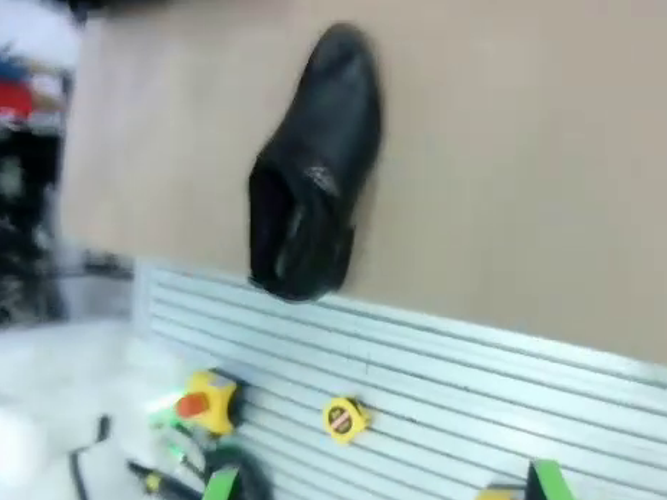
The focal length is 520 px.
Question: In the real world, how wide is the shoe?
Answer: 0.104 m.

Question: Which sits in front relative to the camera, the ribbed metal panel or the shoe?
Answer: The shoe.

